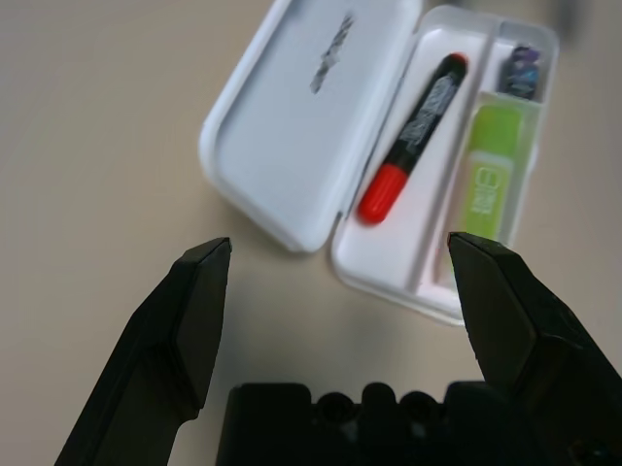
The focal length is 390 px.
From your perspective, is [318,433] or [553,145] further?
[553,145]

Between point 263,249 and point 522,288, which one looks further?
point 263,249

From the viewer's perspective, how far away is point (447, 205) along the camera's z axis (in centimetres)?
21.0

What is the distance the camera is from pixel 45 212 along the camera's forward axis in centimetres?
21.4

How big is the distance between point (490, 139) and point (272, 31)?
0.13 meters

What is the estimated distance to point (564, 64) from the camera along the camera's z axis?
0.827ft

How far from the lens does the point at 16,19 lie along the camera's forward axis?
0.885ft

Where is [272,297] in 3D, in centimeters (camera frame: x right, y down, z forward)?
(-2.0, 3.2, 19.5)

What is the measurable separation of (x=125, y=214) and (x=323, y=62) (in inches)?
5.29

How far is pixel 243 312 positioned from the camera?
19.2 cm

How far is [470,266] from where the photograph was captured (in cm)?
11.0

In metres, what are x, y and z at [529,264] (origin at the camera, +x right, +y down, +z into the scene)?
(0.115, 0.016, 0.202)

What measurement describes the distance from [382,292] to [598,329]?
0.356 ft

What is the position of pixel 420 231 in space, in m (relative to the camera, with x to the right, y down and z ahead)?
(0.058, -0.002, 0.206)

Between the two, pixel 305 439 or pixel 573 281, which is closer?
pixel 305 439

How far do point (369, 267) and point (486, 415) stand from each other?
0.14 metres

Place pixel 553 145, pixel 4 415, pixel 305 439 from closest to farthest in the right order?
pixel 305 439
pixel 4 415
pixel 553 145

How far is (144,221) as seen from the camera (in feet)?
0.70

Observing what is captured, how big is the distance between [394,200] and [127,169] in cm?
15.5

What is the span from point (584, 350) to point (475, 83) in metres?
0.21

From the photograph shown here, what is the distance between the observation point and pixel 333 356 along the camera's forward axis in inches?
7.24

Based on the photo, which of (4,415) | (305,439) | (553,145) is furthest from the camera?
(553,145)

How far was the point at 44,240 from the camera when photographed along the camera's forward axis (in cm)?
20.8
